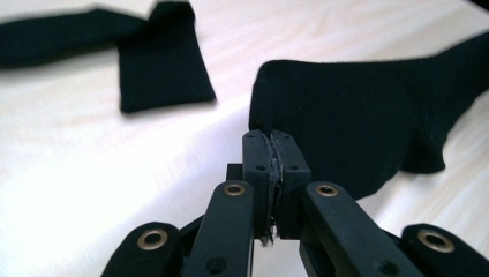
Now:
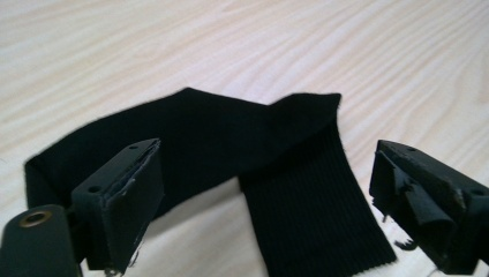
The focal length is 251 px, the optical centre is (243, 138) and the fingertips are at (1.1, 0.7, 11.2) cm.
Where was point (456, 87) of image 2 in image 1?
[298, 25]
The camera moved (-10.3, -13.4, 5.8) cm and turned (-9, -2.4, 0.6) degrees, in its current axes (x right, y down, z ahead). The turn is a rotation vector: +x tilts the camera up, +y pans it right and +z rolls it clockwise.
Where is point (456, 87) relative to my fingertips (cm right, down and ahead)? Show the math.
Same point in image 1: (298, 25)
Lens distortion: small
Without the rotation = (298, 25) rotated by (9, 2.4, -0.6) degrees = (313, -29)
Shift in x = 313 − 456 = -143 px
Pixels from centre = 313 − 243 = 70 px
Depth = (focal length × move right − pixels from centre × move ahead) / shift = (251 × (-10.3) − 70 × 5.8) / (-143) = (-2585.3 − 406) / (-143) = -2991.3 / (-143) = 20.9 cm
Right of the camera ≈ 18.0 cm
Down from the camera ≈ -4.3 cm
From the fingertips = (right, down, depth) − fingertips = (18.0, -4.3, 20.9) − (1.1, 0.7, 11.2) = (16.9, -5.0, 9.7) cm
Would closing now pinch that exact spot? no
